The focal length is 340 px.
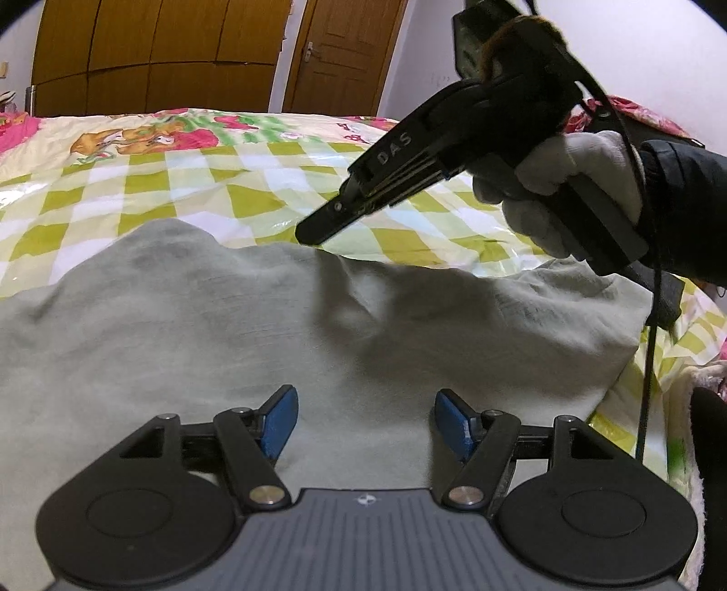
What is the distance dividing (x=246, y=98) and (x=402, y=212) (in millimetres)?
2051

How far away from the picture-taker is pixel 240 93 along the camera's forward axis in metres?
1.71

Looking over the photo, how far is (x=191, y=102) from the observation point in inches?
61.79

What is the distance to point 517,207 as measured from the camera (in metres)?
0.17

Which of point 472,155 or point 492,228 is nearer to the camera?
point 472,155

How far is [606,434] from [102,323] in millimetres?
301

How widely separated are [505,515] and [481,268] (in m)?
0.30

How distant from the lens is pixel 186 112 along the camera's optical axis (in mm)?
803

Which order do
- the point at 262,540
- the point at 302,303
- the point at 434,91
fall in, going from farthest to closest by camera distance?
the point at 434,91 → the point at 302,303 → the point at 262,540

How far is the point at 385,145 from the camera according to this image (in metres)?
0.15

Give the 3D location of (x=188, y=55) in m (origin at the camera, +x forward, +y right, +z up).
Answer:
(1.348, -1.057, 1.557)

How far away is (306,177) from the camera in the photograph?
39.7cm

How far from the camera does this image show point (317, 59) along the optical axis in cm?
215.6

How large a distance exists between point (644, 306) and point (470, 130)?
1.113ft

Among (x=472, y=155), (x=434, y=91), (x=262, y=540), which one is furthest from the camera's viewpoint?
(x=434, y=91)

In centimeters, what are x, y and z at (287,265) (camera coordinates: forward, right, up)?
(19.8, -4.7, 3.1)

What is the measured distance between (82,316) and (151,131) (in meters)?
0.63

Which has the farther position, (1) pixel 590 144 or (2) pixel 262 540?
(1) pixel 590 144

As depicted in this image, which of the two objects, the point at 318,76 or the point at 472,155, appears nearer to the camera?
the point at 472,155

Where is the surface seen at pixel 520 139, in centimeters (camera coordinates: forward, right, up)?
(14.4, 7.9, 9.1)

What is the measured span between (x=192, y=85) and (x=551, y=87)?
7.264ft

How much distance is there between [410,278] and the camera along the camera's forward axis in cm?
23.1

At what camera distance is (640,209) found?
0.456ft
